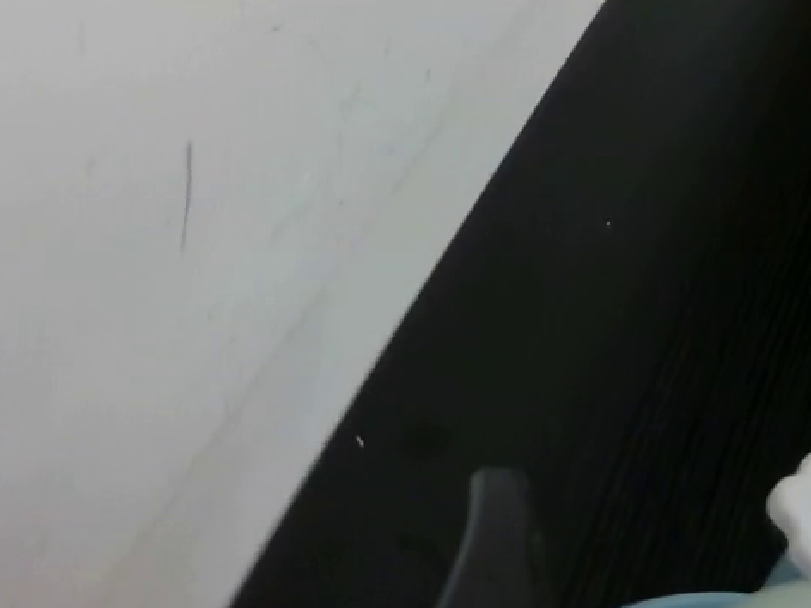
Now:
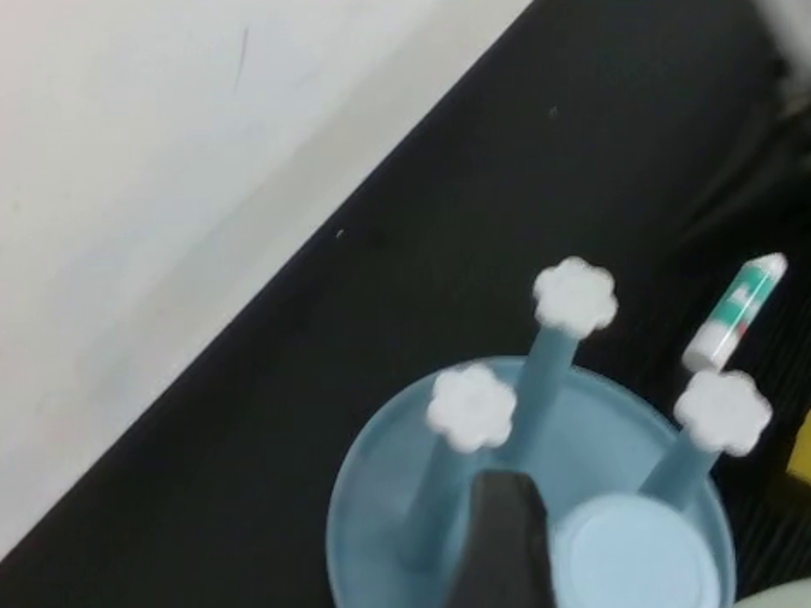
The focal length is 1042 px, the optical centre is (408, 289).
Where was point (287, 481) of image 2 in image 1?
out of view
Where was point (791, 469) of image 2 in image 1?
out of view
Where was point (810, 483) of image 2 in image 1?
out of view
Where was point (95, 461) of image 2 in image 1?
out of view
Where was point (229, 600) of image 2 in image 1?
out of view
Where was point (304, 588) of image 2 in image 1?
out of view
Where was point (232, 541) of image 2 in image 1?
out of view
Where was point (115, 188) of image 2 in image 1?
out of view
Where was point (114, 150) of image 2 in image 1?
out of view
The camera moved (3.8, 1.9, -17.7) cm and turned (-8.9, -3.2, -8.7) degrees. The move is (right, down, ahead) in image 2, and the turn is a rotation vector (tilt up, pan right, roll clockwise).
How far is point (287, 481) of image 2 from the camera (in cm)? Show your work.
Match in image 1: out of view, so can't triangulate
Estimated depth: about 51.4 cm
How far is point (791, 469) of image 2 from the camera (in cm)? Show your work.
Match in image 1: out of view, so can't triangulate
Estimated depth: about 52.0 cm
